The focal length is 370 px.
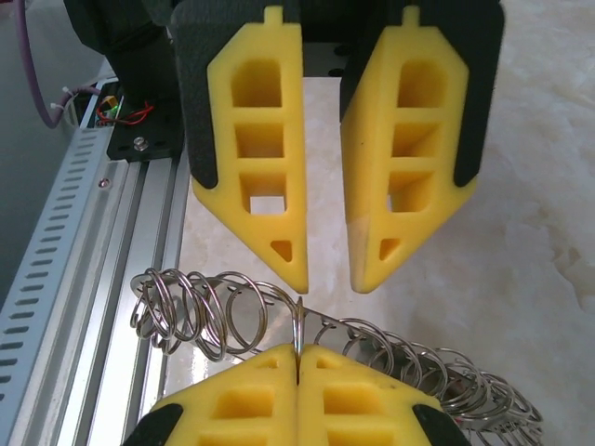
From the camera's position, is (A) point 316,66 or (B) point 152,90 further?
(B) point 152,90

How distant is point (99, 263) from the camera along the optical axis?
283 mm

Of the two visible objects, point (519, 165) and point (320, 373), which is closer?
point (320, 373)

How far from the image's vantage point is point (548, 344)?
21.8 centimetres

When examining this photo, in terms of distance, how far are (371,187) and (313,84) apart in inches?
12.98

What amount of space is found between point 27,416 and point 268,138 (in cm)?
25.3

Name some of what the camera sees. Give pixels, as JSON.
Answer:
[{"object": "keyring", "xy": [214, 310]}]

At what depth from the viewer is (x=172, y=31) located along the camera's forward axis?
75mm

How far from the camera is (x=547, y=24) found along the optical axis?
40.3cm

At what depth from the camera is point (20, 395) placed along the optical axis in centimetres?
23.2

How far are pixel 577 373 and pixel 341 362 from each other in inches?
8.11

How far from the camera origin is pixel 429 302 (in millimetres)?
240

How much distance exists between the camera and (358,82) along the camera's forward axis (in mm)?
101

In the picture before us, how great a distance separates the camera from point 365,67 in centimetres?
9.2

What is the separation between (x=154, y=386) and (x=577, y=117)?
0.401 meters

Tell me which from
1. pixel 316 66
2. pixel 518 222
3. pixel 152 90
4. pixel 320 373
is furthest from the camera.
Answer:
pixel 152 90

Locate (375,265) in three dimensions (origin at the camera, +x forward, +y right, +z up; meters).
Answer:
(0.090, 0.019, -0.009)

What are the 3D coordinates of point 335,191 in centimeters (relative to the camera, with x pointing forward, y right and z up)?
(29.9, 3.0, 2.9)
